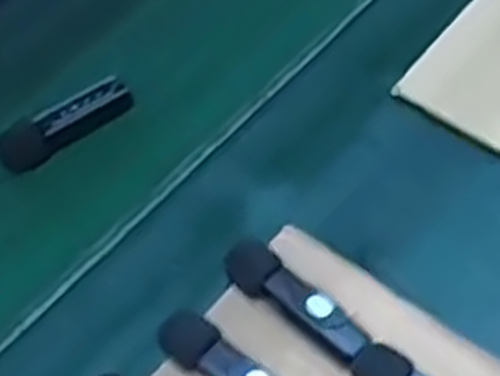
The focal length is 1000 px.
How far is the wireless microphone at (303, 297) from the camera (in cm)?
37.9
